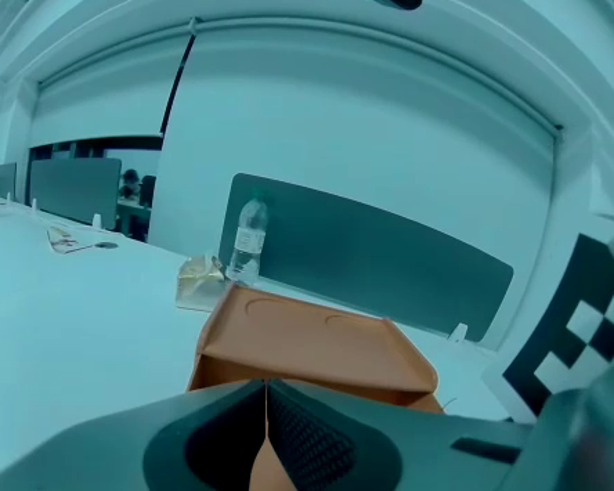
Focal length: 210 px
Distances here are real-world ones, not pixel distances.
- Compute the norm of the vector from pixel (429, 302) to pixel (390, 206).
- Roughly 0.380 m
- Compute the depth of pixel (425, 242) in camera coordinates.
- Roughly 0.520 m
- Which has more distance from the camera: pixel (116, 328) or pixel (429, 302)?
- Pixel (429, 302)
